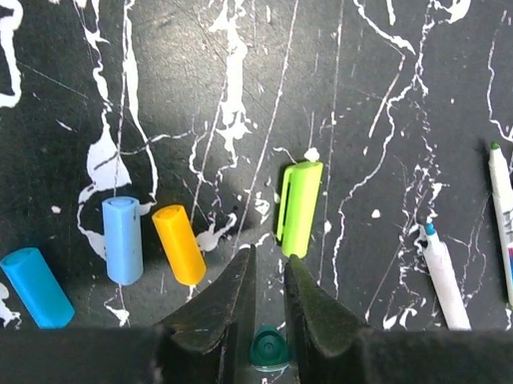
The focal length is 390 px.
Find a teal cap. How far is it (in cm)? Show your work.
Position in the image: (267, 351)
Edges: (269, 325), (269, 371)
Apparent size = 371 - 325 = 46 px
True size ~ 1.3 cm
Depth = focal length * true size / apparent size = 390 * 1.3 / 46 = 11.0 cm
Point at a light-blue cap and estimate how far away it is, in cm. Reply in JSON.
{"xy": [24, 266], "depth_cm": 12.9}
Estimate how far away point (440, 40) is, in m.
0.168
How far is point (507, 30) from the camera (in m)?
0.179
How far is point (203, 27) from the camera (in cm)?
13.1
